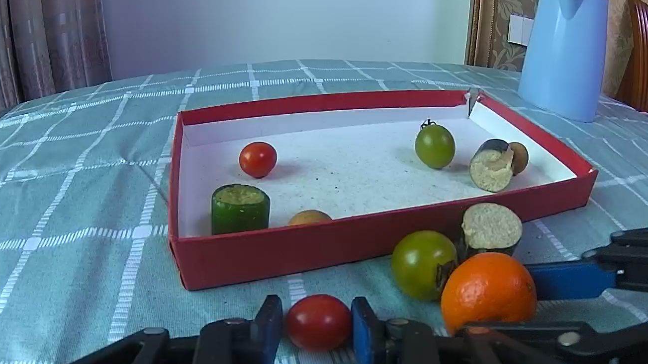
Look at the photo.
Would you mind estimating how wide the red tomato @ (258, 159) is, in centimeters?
2.7 cm
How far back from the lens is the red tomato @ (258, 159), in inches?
Approximately 10.2 in.
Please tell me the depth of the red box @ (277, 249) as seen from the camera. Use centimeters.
Approximately 17.5 cm.
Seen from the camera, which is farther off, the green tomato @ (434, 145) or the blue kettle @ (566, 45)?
the blue kettle
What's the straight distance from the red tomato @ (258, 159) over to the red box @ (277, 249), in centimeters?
Estimated: 10.3 cm.
